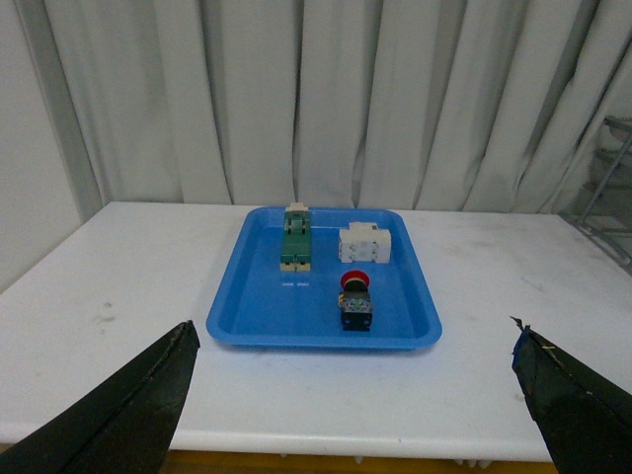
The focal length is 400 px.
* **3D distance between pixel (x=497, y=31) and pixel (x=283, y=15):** 32.1 cm
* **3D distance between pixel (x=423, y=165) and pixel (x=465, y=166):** 7.5 cm
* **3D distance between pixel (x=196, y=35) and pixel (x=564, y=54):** 56.4 cm
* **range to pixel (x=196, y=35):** 58.2 cm
